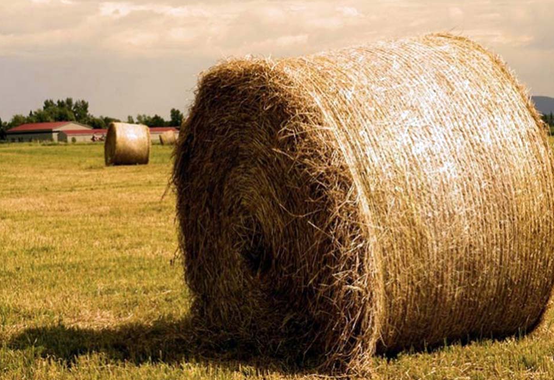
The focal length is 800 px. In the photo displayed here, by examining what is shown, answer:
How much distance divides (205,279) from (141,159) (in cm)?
2031

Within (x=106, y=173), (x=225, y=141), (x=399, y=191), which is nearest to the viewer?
(x=399, y=191)

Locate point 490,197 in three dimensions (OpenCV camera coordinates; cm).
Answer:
(145, 5, 547)

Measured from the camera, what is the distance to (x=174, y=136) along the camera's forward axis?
155ft

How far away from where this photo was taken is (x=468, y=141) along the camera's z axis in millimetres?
5507

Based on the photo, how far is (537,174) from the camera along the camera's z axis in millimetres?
5671

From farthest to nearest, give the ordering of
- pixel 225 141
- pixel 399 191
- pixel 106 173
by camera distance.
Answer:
pixel 106 173, pixel 225 141, pixel 399 191

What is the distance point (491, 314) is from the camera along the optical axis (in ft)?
18.9

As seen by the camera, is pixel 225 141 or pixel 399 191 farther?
pixel 225 141

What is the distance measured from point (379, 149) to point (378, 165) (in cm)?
12

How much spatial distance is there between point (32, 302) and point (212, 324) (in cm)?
194

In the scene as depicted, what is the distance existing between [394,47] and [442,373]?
8.11 ft

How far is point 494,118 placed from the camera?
5687 mm

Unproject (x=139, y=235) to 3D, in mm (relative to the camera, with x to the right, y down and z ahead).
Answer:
(-1827, 604, 10720)

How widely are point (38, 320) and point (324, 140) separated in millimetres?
3200

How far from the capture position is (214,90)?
247 inches

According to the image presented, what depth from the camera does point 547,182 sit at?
5.71 meters

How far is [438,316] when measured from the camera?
5514 millimetres

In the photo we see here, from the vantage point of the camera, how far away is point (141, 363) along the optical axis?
5590mm

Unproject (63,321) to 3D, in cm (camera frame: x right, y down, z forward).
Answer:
(-179, 111, 675)

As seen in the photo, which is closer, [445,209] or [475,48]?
[445,209]

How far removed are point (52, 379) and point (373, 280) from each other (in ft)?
7.32
